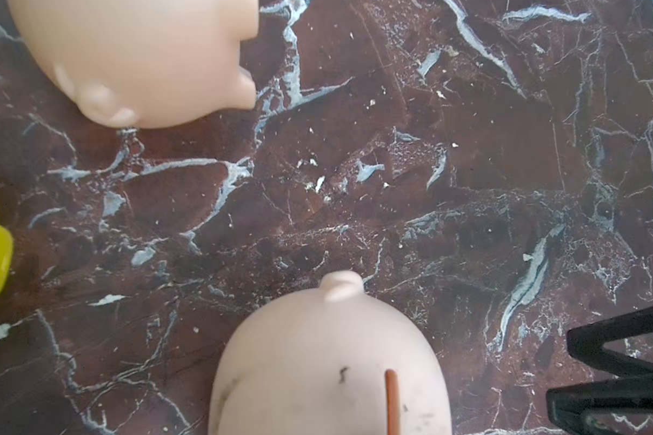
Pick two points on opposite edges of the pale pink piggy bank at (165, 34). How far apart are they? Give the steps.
Physical span ~ 9.2 cm
Edges: (21, 34), (255, 34)
Apparent span = 255 - 21 = 234 px
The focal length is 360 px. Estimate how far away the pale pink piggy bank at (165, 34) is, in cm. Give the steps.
Distance from the camera = focal length * physical span / apparent span = 360 * 9.2 / 234 = 14.2 cm
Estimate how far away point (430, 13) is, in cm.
30.3
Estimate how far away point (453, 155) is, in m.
0.284
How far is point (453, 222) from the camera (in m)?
0.272
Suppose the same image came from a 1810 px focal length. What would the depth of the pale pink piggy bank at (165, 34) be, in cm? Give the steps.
Distance from the camera = focal length * physical span / apparent span = 1810 * 9.2 / 234 = 71.2 cm
